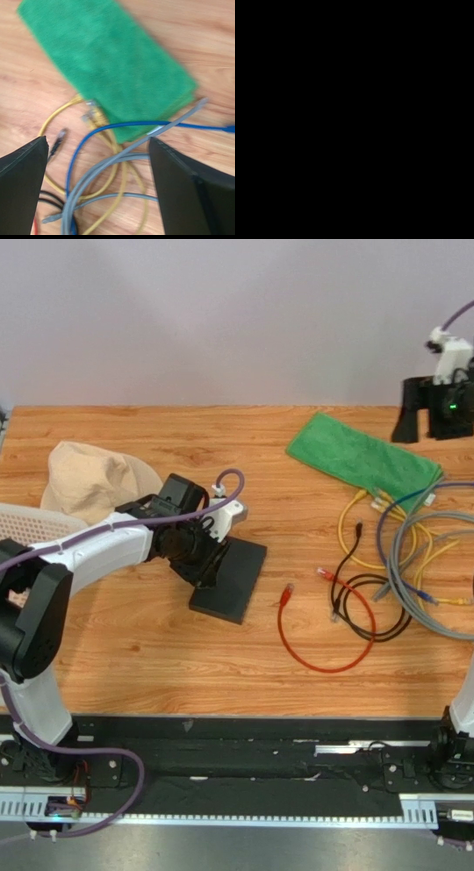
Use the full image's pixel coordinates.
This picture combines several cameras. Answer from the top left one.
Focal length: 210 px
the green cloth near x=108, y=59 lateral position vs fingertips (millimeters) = 15 right
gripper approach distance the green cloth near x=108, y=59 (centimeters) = 20.3
